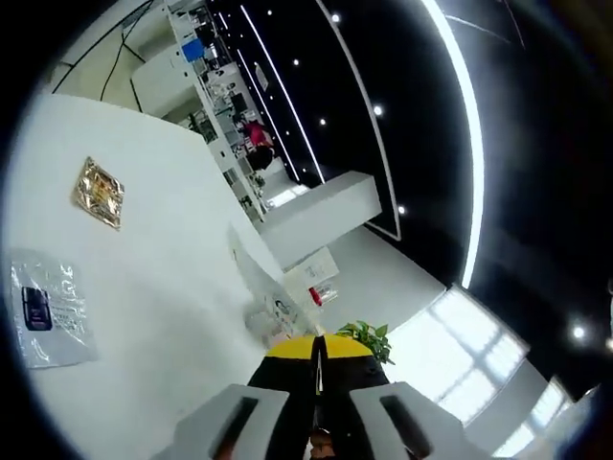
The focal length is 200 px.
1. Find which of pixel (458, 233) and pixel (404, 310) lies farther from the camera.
Pixel (404, 310).
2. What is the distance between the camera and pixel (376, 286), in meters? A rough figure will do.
About 3.1 m.
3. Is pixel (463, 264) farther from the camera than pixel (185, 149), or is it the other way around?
Pixel (463, 264).
